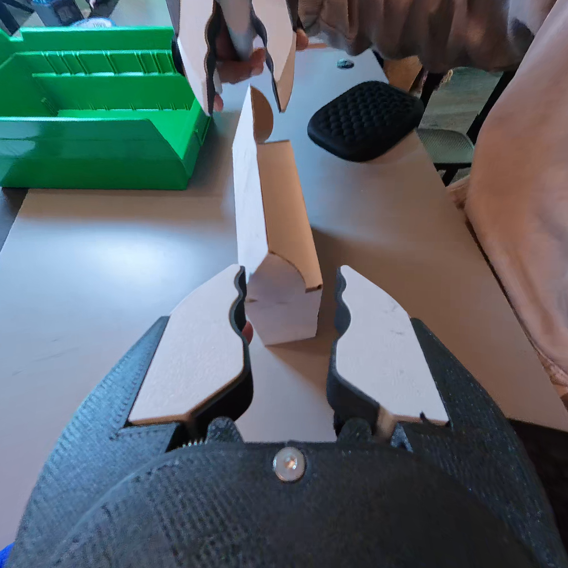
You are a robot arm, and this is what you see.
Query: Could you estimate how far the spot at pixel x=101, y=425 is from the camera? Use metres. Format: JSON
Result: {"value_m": 0.061}
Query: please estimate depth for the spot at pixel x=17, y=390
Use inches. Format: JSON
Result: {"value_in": 9.7}
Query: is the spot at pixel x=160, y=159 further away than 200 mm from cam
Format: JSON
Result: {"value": true}
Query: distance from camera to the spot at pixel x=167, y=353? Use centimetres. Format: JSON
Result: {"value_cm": 7.9}
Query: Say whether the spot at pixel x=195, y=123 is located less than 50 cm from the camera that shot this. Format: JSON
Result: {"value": true}
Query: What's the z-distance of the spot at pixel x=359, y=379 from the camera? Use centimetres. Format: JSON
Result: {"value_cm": 7.0}
